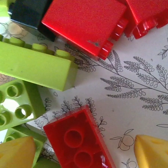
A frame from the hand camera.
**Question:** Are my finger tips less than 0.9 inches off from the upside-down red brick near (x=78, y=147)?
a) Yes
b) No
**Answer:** a) Yes

